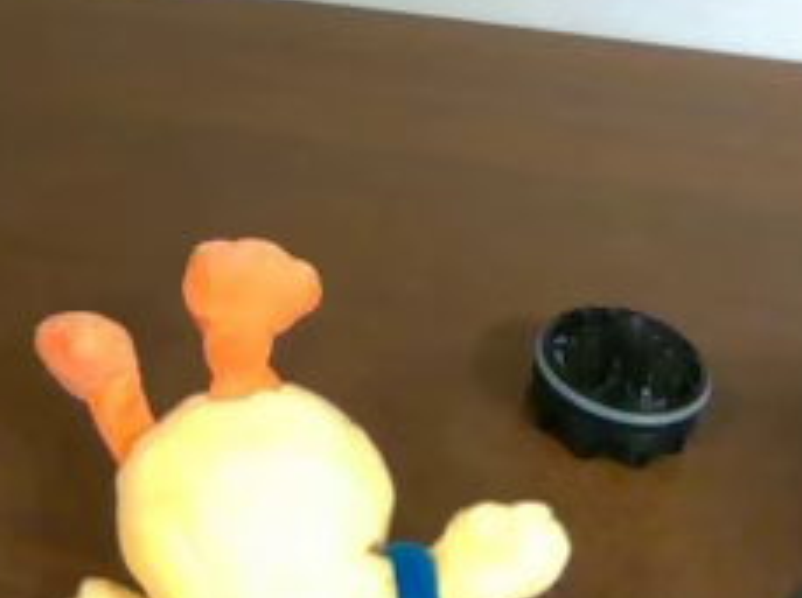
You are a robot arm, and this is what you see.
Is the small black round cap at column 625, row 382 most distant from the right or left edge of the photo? left
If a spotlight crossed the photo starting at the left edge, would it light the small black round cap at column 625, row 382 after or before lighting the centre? after
